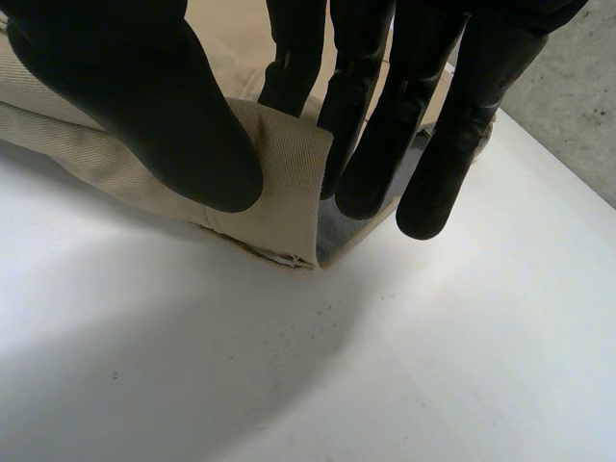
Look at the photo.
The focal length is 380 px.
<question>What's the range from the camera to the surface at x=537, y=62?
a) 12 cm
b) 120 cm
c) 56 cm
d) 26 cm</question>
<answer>c</answer>
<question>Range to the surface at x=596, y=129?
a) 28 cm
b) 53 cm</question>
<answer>b</answer>
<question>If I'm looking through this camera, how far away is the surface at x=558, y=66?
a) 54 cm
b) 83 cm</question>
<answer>a</answer>
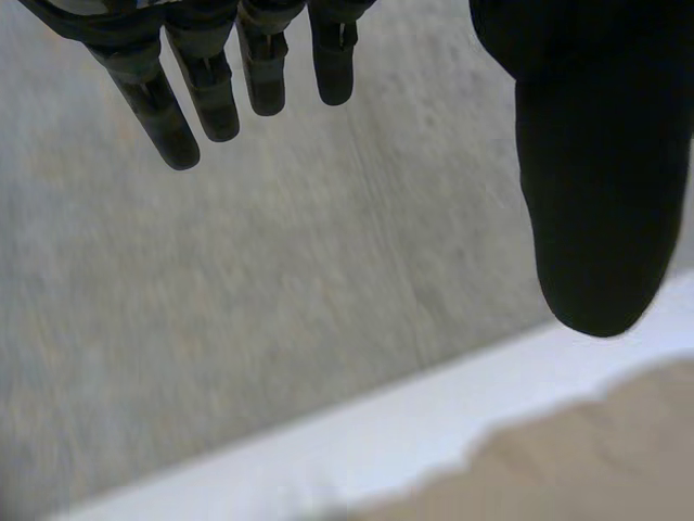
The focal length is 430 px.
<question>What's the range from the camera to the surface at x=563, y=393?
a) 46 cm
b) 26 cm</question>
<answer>a</answer>
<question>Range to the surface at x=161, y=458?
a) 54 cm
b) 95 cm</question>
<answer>a</answer>
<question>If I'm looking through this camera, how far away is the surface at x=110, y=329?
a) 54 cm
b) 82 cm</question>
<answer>a</answer>
